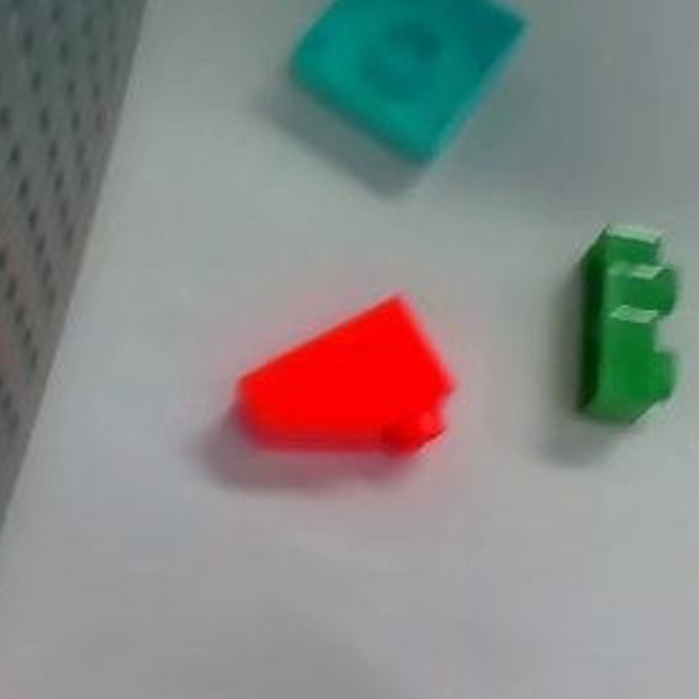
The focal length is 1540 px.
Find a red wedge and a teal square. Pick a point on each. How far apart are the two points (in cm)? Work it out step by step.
Red wedge: at (346, 380), depth: about 25.5 cm
Teal square: at (410, 54), depth: about 28.3 cm
Difference across the image: about 5.9 cm
Depth difference = 28.3 - 25.5 = 2.8 cm
Straight-line distance = sqrt(difference across the image^2 + depth difference^2) = sqrt(5.9^2 + 2.8^2) = 6.5 cm
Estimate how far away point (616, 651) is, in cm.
25.6
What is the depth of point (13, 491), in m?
0.262
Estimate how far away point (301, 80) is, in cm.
29.1
